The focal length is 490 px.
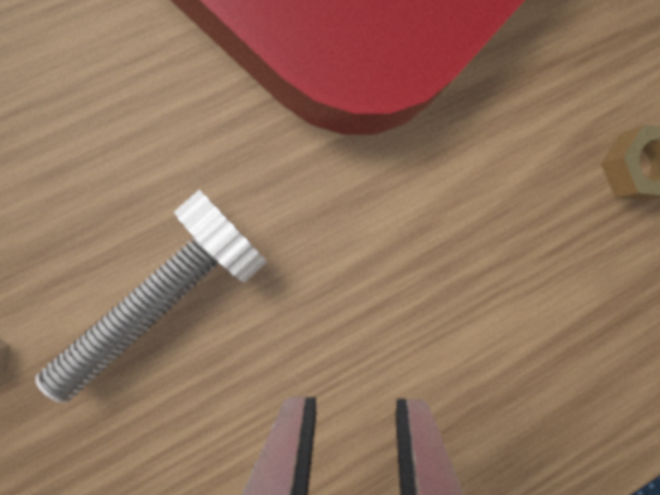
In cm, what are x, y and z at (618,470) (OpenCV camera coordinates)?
(14.8, 11.5, 23.6)

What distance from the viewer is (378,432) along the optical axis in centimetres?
22.4

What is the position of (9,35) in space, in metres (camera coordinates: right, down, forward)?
(-0.129, -0.085, 0.216)

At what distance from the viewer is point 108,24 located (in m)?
0.22

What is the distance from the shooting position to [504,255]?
0.767ft

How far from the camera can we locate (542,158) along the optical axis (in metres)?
0.24

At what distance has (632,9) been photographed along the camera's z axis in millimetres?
245

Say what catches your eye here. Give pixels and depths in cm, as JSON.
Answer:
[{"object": "bolt", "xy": [153, 297], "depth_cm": 19.2}]

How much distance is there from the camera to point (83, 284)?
0.21 metres

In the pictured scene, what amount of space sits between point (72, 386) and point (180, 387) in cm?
4.2

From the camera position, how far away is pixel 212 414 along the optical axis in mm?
218

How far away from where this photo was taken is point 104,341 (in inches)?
7.46
